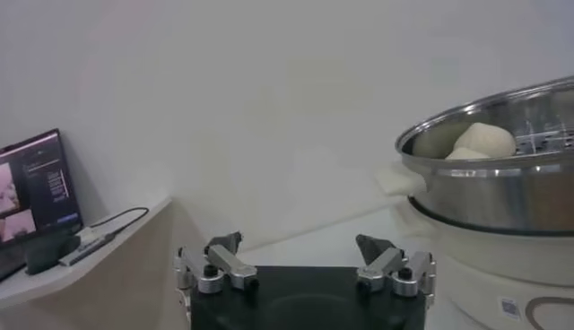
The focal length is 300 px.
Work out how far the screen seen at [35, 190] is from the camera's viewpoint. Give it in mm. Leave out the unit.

702

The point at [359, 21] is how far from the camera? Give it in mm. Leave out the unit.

617

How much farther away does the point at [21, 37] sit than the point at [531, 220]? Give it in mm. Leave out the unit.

415

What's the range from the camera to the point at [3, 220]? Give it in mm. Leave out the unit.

708

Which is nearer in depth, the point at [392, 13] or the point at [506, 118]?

point at [506, 118]

